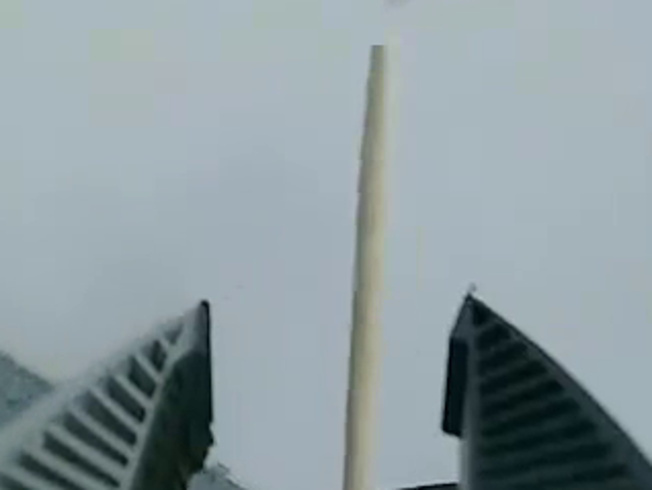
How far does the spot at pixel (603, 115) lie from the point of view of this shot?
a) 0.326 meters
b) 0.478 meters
b)
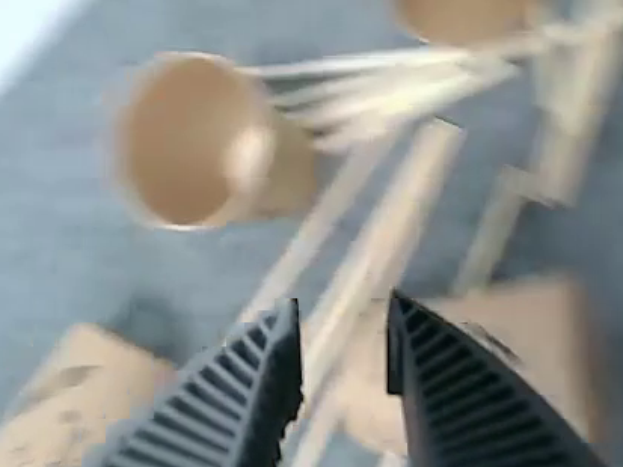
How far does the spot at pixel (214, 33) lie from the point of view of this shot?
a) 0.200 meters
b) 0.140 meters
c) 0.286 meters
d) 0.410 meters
d)
